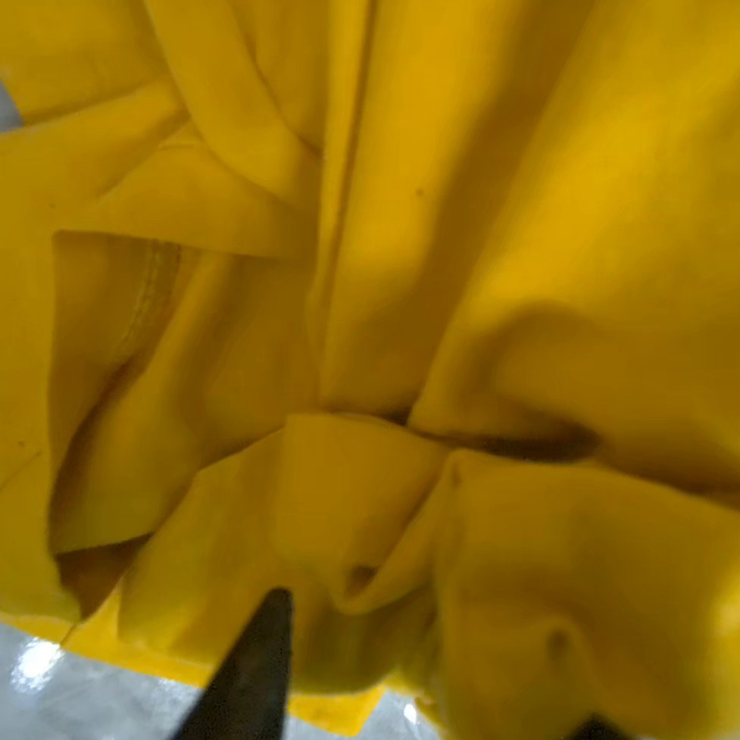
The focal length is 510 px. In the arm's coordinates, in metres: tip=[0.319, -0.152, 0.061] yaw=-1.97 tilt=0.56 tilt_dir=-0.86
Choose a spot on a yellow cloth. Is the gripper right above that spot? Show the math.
Yellow cloth: pixel (650, 167)
Spot straight below the gripper: (342, 532)
Error right in the image: about 0.026 m
Error up in the image: about 0.072 m
Image right, in the arm's axes = (cos(yaw), sin(yaw)) = (cos(-1.97), sin(-1.97)) = (-0.389, -0.921)
Image up, in the arm's axes = (-sin(yaw), cos(yaw)) = (0.921, -0.389)
Move = error right * image right + error up * image up = 0.026 * (-0.389, -0.921) + 0.072 * (0.921, -0.389) = (0.056, -0.052) m
Target = tip + move = (0.319, -0.152) + (0.056, -0.052) = (0.375, -0.204) m
Length of the move = sqrt(0.056^2 + (-0.052)^2) = 0.076 m
Lined up (within 0.02 m)? 0.076 >= 0.02, so no
